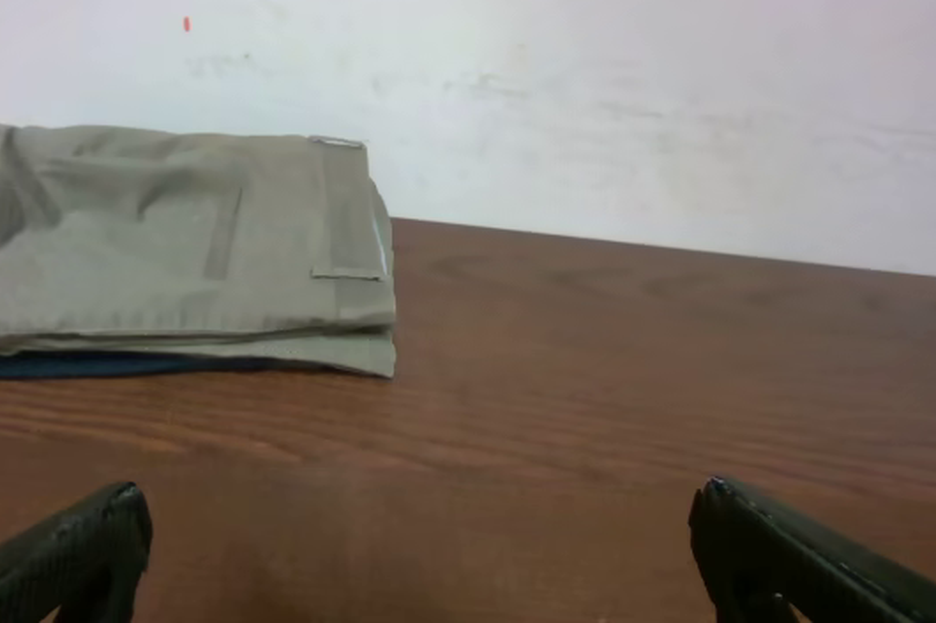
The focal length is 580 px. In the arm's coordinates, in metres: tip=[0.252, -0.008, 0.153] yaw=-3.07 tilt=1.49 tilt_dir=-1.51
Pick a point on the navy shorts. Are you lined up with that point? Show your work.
Navy shorts: pixel (67, 362)
Going straight down, the gripper lands: below the picture
Offset right in the picture ≈ -0.192 m
Offset up in the picture ≈ 0.212 m
Picture right, in the arm's axes = (cos(yaw), sin(yaw)) = (cos(-3.07), sin(-3.07)) = (-0.997, -0.072)
Picture up, in the arm's axes = (-sin(yaw), cos(yaw)) = (0.072, -0.997)
Move = offset right × picture right + offset up × picture up = -0.192 × (-0.997, -0.072) + 0.212 × (0.072, -0.997) = (0.207, -0.198) m
Target = tip + move = (0.252, -0.008) + (0.207, -0.198) = (0.459, -0.206) m
Length of the move = √(0.207² + (-0.198)²) = 0.286 m
Lined up (within 0.02 m)? 0.286 ≥ 0.02, so no
